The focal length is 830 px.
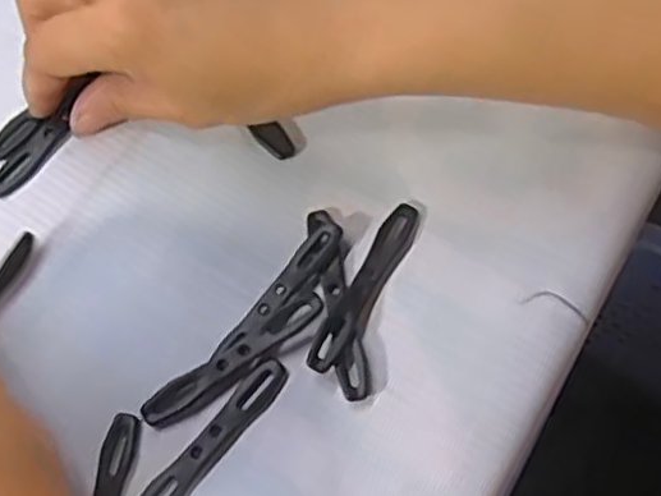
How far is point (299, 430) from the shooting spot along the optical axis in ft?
0.88

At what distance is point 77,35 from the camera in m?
0.26

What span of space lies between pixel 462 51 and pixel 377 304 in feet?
0.29

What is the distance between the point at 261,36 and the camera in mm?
250

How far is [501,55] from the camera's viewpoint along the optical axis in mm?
253

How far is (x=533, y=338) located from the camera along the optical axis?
0.28 metres

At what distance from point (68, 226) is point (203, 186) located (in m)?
0.05

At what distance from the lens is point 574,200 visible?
0.30 meters

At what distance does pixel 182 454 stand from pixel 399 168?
127 mm

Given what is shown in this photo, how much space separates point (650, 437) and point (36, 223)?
0.31m

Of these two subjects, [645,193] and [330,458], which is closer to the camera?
[330,458]

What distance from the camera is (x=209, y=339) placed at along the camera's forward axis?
0.28m

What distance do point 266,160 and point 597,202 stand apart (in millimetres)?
120

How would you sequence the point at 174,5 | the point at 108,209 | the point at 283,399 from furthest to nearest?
the point at 108,209 → the point at 283,399 → the point at 174,5

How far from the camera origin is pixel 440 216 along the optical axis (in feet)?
0.98

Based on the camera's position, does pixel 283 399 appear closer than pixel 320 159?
Yes

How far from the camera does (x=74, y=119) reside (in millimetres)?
303

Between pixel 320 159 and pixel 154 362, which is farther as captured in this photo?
pixel 320 159

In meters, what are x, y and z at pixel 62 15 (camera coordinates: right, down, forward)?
(-0.086, -0.074, 0.260)

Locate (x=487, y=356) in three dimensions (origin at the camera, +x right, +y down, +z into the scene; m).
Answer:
(0.052, 0.036, 0.279)

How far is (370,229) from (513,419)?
3.19 inches

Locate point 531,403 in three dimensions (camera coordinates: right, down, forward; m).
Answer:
(0.066, 0.051, 0.274)

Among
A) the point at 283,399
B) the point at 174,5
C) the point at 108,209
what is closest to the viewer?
the point at 174,5
